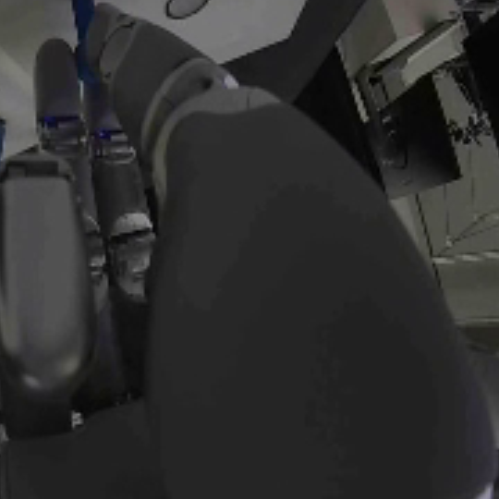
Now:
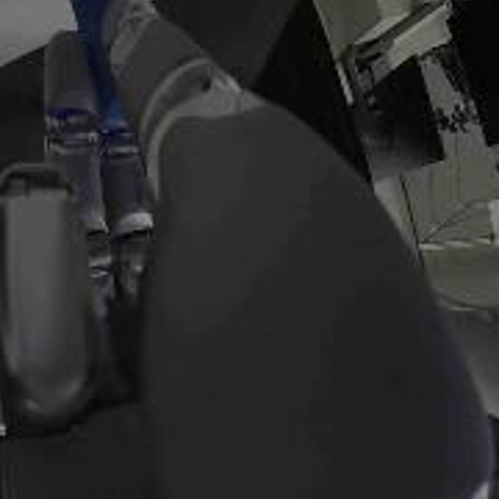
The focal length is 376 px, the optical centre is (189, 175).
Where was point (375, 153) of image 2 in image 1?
[391, 172]
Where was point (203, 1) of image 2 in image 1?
[240, 70]
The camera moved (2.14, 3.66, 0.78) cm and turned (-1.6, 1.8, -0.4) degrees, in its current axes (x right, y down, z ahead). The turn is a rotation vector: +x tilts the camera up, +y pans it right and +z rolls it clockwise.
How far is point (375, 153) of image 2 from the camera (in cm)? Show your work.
Match in image 1: (391, 172)
Lens distortion: too large to triangulate
Estimated depth: about 158.8 cm
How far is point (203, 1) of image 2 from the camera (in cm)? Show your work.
Match in image 1: (240, 70)
Lens distortion: too large to triangulate
Estimated depth: about 29.2 cm
